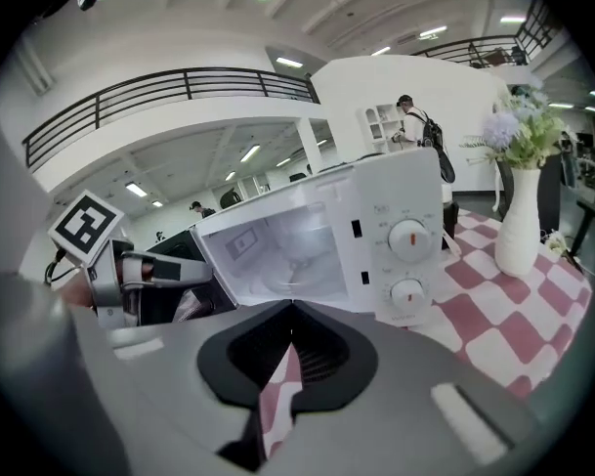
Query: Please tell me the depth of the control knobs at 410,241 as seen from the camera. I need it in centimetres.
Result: 11.0
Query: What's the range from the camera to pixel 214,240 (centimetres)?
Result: 32.0
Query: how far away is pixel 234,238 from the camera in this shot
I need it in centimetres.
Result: 40.0
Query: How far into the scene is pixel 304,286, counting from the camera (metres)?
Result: 0.313
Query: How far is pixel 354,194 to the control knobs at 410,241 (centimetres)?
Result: 7.6
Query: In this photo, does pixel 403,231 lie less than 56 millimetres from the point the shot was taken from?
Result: Nope.
